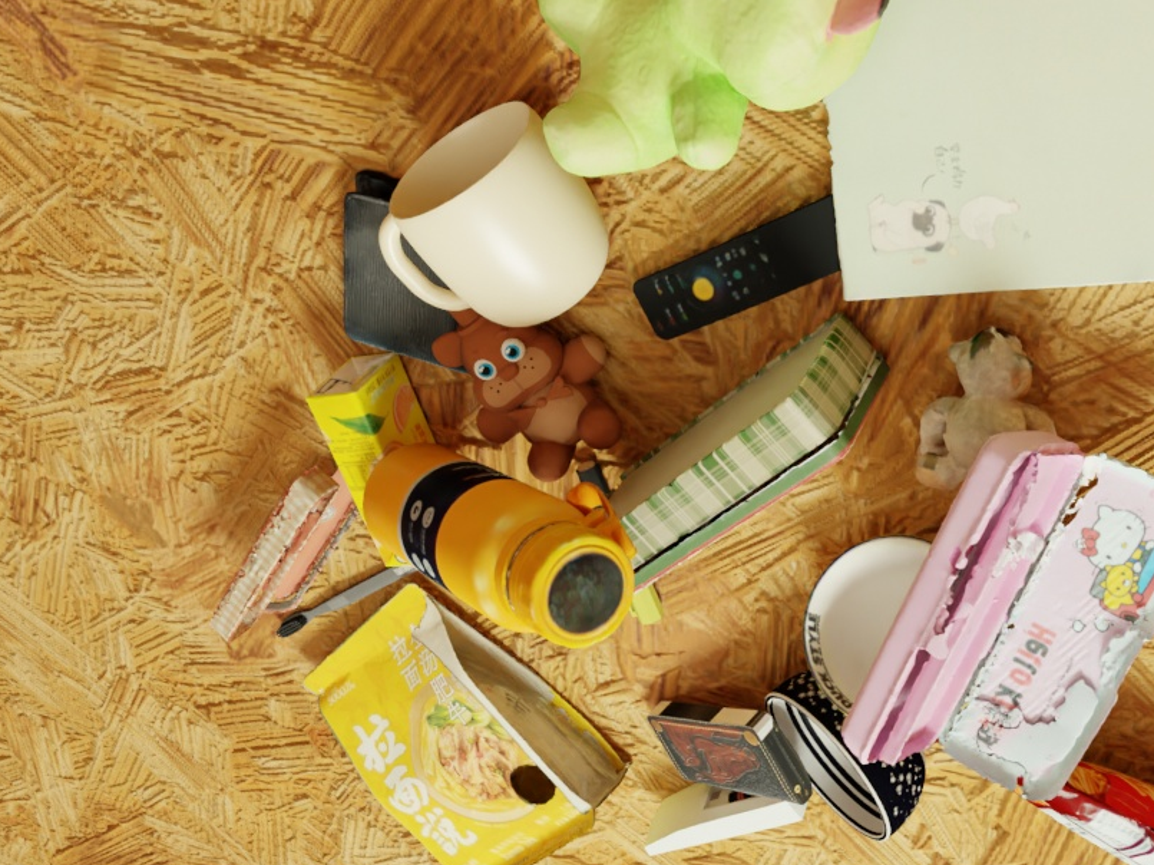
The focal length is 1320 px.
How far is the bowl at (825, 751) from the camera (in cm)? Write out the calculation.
Opposite edges: (765, 699), (914, 810)
Actual size ≈ 12.3 cm
Apparent size = √((914 − 765)² + (810 − 699)²) = 186 px
Distance from the camera = focal length × actual size ÷ apparent size = 1320 × 12.3 ÷ 186 = 87.3 cm
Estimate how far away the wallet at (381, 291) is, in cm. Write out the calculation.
Opposite edges: (395, 177), (400, 354)
Actual size ≈ 10.8 cm
Apparent size = √((400 − 395)² + (354 − 177)²) = 177 px
Distance from the camera = focal length × actual size ÷ apparent size = 1320 × 10.8 ÷ 177 = 80.5 cm
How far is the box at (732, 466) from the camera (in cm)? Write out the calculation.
Opposite edges: (627, 537), (880, 355)
Actual size ≈ 18.1 cm
Apparent size = √((880 − 627)² + (537 − 355)²) = 312 px
Distance from the camera = focal length × actual size ÷ apparent size = 1320 × 18.1 ÷ 312 = 76.6 cm
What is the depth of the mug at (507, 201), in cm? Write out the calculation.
Opposite edges: (438, 140), (562, 315)
Actual size ≈ 11.9 cm
Apparent size = √((562 − 438)² + (315 − 140)²) = 214 px
Distance from the camera = focal length × actual size ÷ apparent size = 1320 × 11.9 ÷ 214 = 73.4 cm
